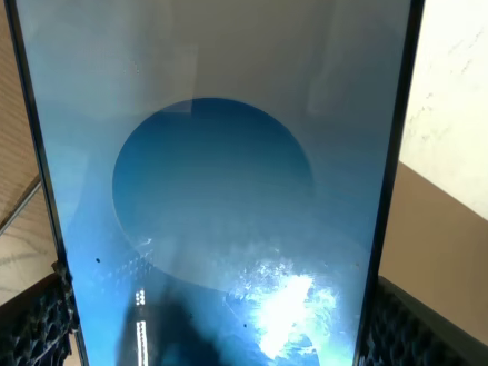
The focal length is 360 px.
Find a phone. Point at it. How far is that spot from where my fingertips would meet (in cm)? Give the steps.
Where the fingertips would meet: at (216, 296), depth ≈ 9.5 cm
Phone: at (215, 78), depth ≈ 6.9 cm
Ahead = object depth - fingertip depth = 6.9 - 9.5 = -2.6 cm
Right of the fingertips ≈ 0.0 cm
Down from the fingertips ≈ -5.1 cm
Distance = sqrt(ahead^2 + right^2 + down^2) = sqrt((-2.6)^2 + 0.0^2 + (-5.1)^2) = 5.7 cm
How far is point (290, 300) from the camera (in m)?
0.085
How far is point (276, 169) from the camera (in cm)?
7.4
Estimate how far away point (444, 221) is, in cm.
73.8
